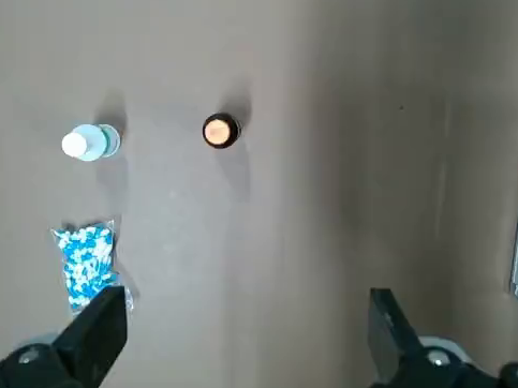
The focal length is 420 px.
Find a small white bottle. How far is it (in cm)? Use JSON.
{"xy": [90, 143], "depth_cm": 50.3}
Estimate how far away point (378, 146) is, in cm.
59.9
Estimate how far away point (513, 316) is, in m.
0.629
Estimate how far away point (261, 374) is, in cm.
62.5
